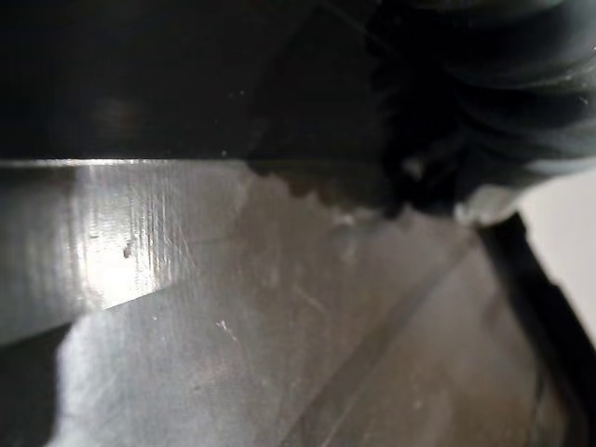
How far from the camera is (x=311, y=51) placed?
0.059 m

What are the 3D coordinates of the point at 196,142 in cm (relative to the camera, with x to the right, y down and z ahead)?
(-2.7, -2.2, 7.0)

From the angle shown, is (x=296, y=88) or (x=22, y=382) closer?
(x=22, y=382)

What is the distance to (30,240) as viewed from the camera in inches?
2.01

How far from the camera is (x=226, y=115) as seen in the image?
6.5cm

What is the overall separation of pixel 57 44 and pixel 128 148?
24mm

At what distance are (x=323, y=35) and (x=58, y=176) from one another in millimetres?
60

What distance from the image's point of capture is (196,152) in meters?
0.074

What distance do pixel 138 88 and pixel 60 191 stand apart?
1.03 inches

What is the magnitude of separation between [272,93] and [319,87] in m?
0.012

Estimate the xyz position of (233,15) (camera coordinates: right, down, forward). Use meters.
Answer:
(-0.019, -0.055, 0.072)

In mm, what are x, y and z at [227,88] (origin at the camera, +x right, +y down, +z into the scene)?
(-16, -30, 59)

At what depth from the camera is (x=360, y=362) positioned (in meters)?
0.098

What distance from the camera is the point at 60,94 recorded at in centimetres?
4.6

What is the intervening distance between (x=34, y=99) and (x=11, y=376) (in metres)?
0.044

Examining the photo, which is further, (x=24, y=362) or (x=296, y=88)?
(x=296, y=88)

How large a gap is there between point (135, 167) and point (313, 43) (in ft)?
0.159

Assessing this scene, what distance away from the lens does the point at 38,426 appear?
43 mm

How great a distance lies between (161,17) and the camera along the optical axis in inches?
2.68

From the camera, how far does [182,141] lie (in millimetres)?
68
